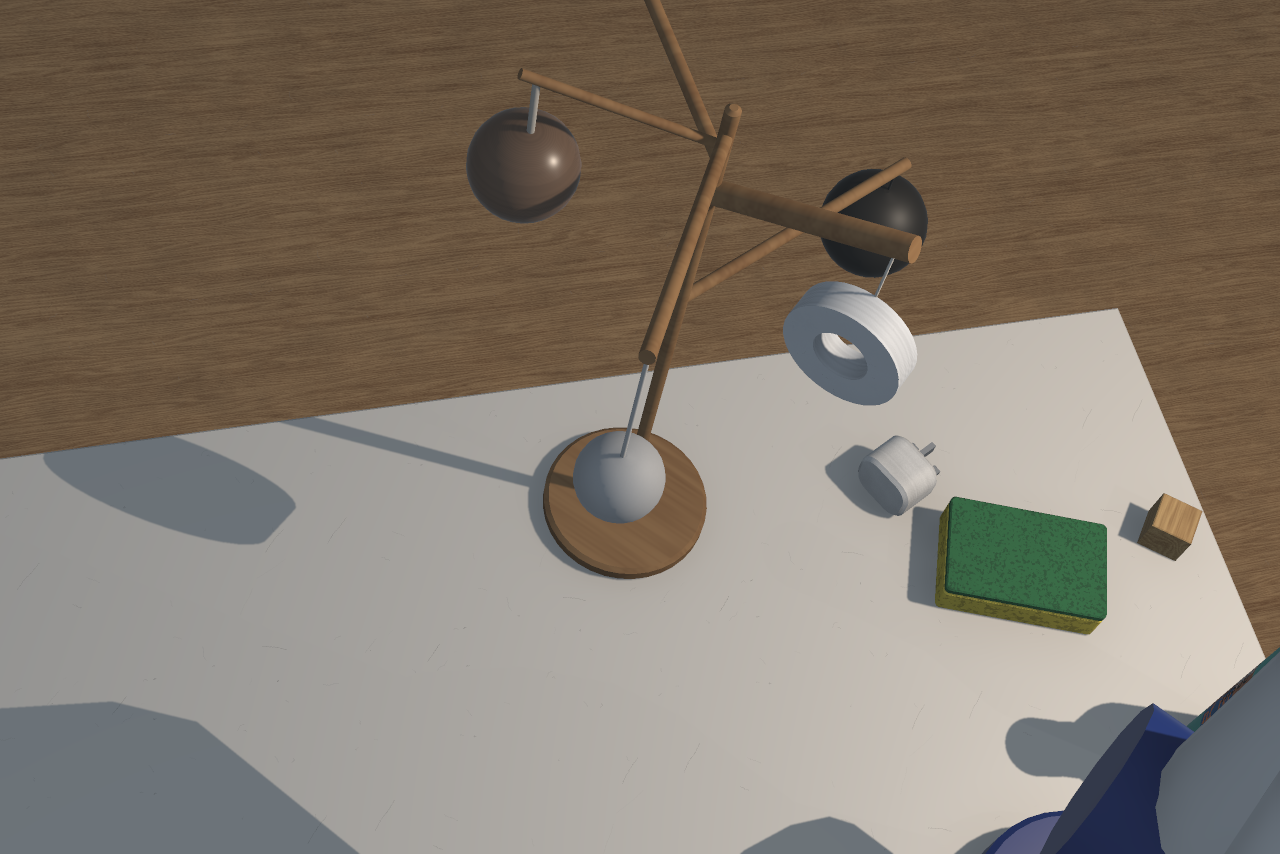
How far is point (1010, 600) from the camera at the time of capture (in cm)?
116.3

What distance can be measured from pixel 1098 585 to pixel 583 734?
14.23 inches

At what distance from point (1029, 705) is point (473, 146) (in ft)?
1.840

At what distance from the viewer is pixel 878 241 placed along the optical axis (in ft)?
2.724

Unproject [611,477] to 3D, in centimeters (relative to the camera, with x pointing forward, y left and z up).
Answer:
(78.9, 1.3, -2.3)

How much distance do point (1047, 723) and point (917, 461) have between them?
19.4cm

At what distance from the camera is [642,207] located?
95.58 inches

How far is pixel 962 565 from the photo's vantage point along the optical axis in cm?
117.1

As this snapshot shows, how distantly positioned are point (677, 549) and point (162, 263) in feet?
4.335

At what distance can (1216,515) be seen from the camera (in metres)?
2.306

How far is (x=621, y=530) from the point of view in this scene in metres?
1.168

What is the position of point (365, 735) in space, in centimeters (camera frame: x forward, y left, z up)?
(109.1, 17.1, -19.2)

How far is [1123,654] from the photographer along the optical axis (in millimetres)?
1188

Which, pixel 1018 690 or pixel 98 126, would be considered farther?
pixel 98 126

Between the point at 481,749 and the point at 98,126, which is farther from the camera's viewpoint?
the point at 98,126

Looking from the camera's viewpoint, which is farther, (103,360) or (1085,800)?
(103,360)

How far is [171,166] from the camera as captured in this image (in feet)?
7.733

